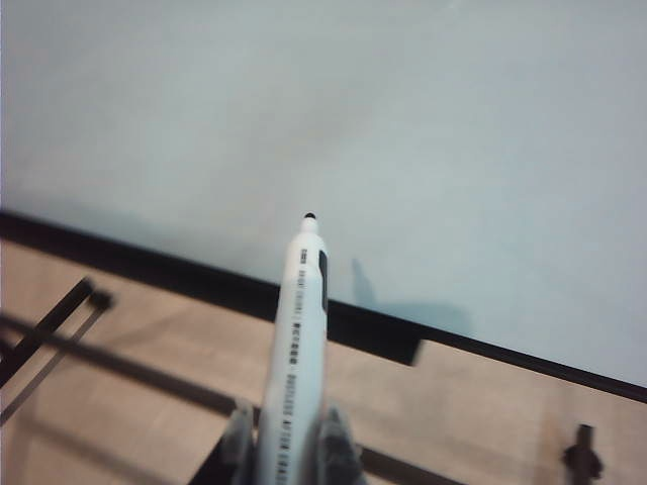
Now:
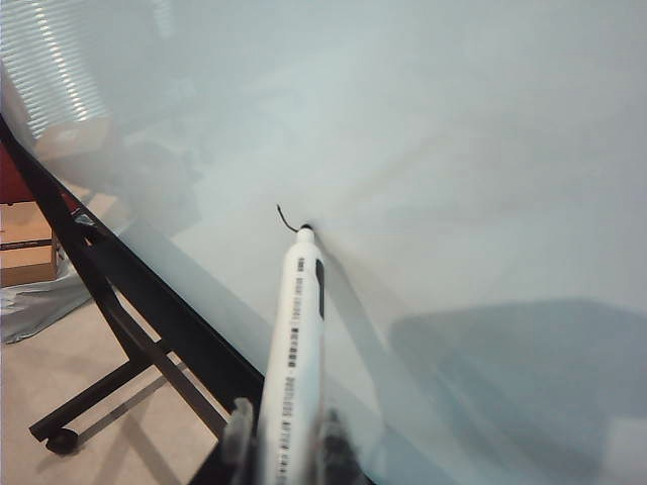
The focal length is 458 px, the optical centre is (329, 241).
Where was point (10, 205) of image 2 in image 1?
out of view
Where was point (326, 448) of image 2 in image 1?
on the gripper
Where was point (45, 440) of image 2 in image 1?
out of view
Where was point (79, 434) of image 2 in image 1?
out of view
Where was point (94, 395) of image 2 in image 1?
out of view
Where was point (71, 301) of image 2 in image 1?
out of view
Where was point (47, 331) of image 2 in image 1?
out of view
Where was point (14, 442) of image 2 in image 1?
out of view
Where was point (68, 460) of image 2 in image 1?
out of view
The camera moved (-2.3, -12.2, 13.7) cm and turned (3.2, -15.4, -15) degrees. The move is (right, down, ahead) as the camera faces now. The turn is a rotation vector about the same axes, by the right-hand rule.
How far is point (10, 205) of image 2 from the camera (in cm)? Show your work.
Same point in image 1: out of view, so can't triangulate
Depth ≈ 188.8 cm
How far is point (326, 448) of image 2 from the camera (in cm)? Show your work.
Same point in image 1: it moves with the camera, so can't triangulate
Depth ≈ 8.3 cm
